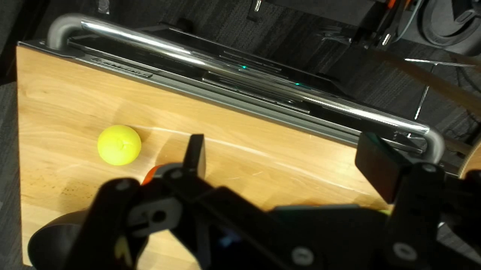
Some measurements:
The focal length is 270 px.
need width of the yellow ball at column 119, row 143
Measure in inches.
2.4in
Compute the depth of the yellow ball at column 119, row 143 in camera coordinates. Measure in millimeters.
385mm
